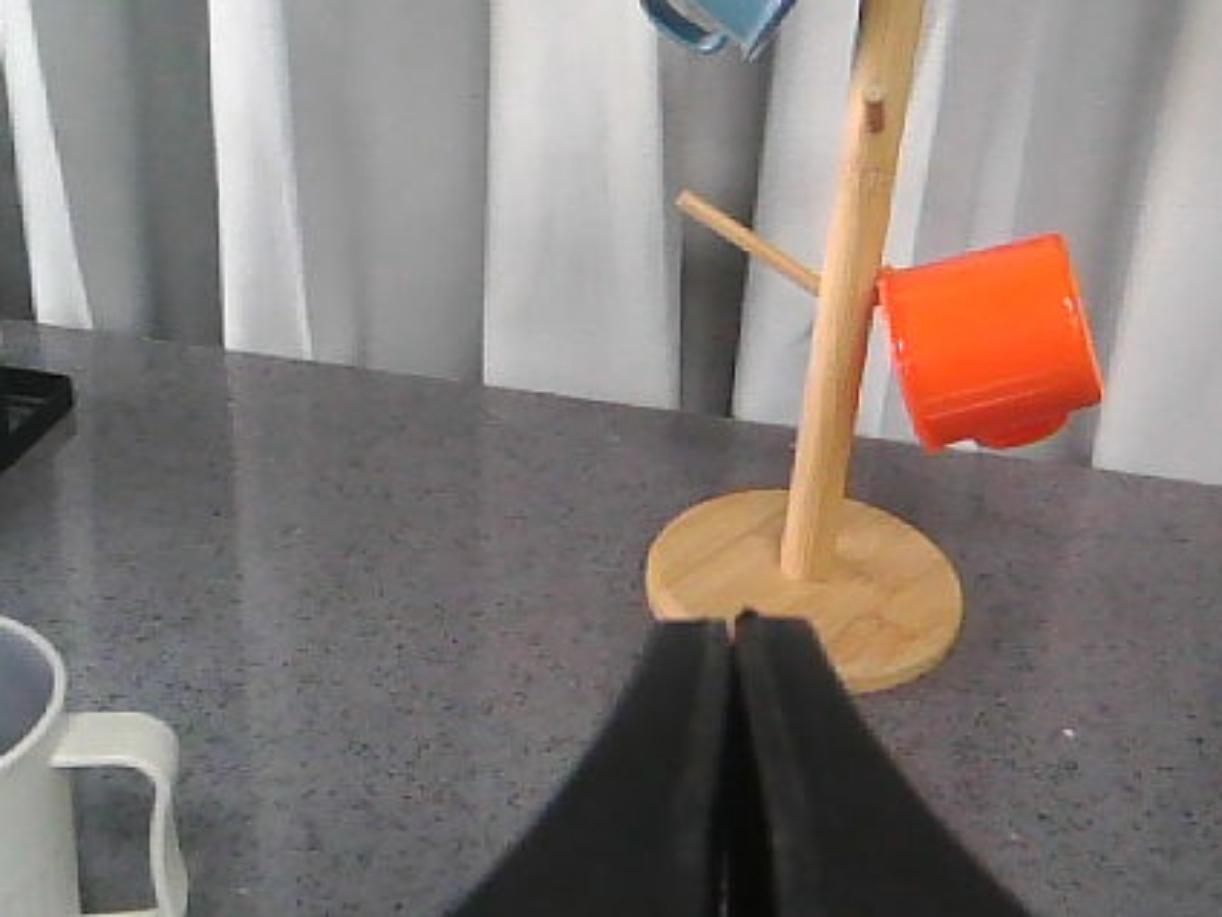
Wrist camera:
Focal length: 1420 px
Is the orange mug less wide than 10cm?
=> Yes.
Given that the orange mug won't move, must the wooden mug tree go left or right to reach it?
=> Right.
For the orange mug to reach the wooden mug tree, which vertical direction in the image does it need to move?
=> Down.
